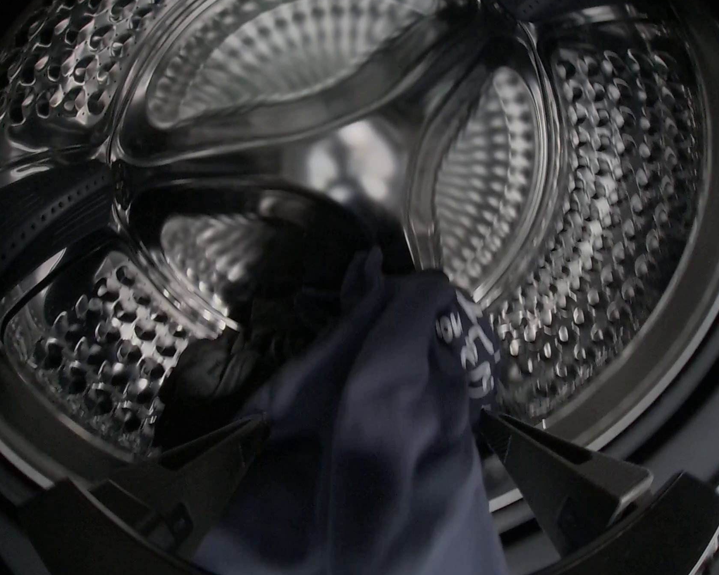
(1) Camera distance of the point at (x=343, y=170)? Roughly is fine.
Solution: about 164 millimeters
(2) Say the depth of the point at (x=546, y=220). Roughly is fine.
Solution: about 226 millimeters
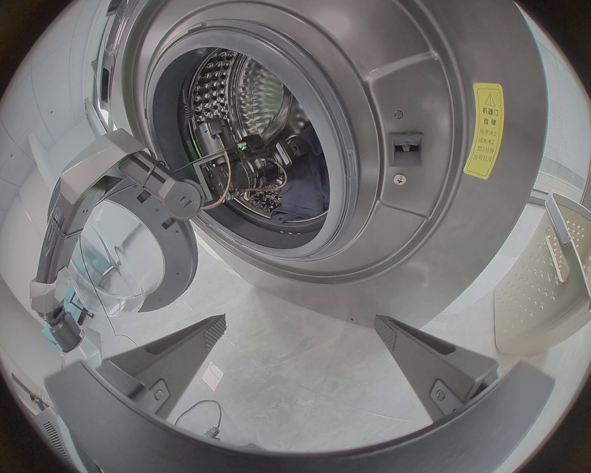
(3) Camera distance of the point at (x=267, y=242)? Roughly is fine.
Solution: about 295 millimeters
(4) Say the depth of the point at (x=175, y=254). Roughly is fine.
Solution: about 322 millimeters
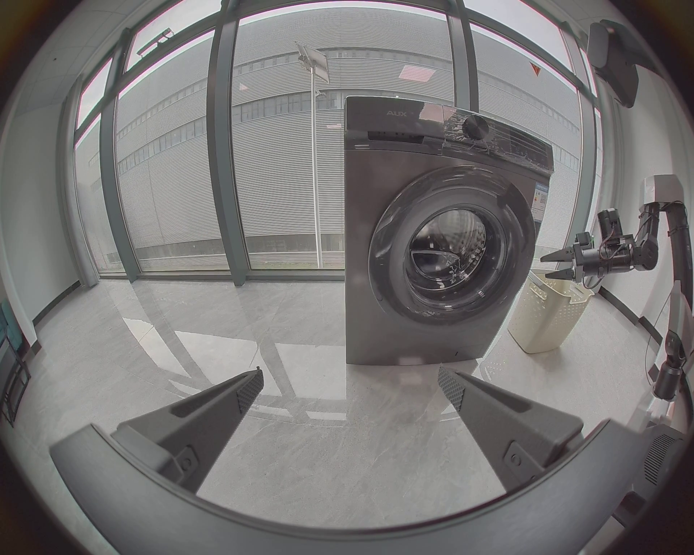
(5) Camera distance of the point at (x=322, y=359)? Roughly is fine.
Solution: about 722 millimeters
(6) Say the depth of the point at (x=518, y=252). Roughly is fine.
Solution: about 433 millimeters
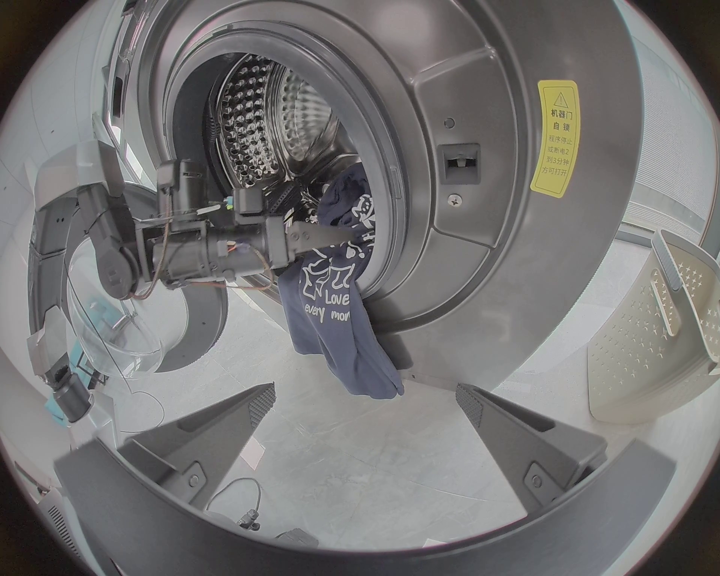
(7) Camera distance of the point at (x=235, y=372)? Roughly is fine.
Solution: about 623 millimeters
(8) Say the depth of the point at (x=382, y=338). Roughly is fine.
Solution: about 284 millimeters
